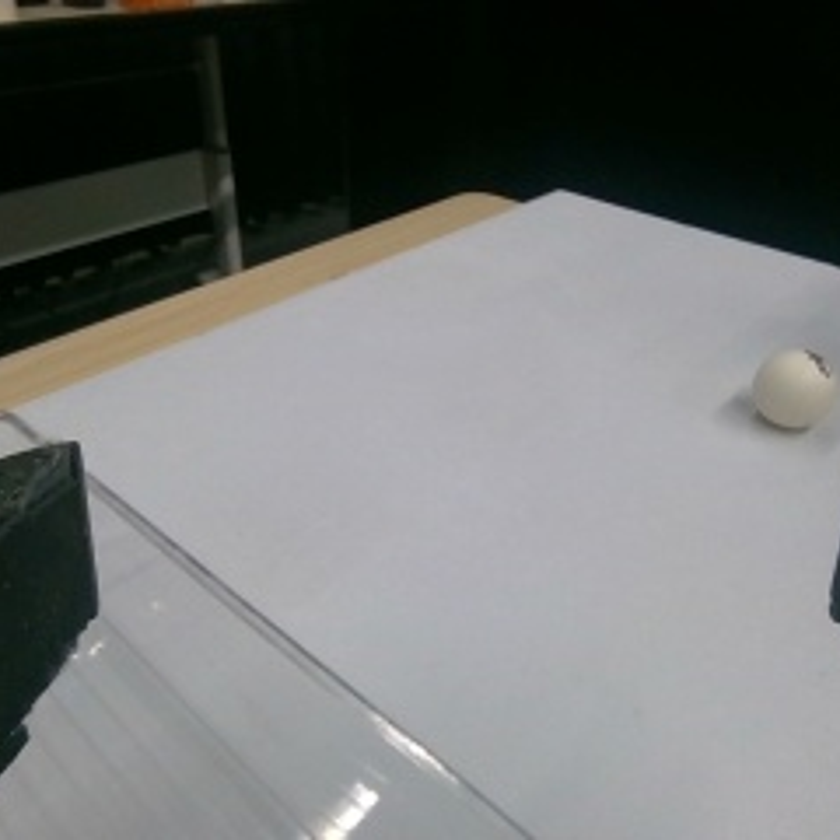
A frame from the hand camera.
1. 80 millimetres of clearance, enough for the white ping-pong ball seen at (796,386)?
yes
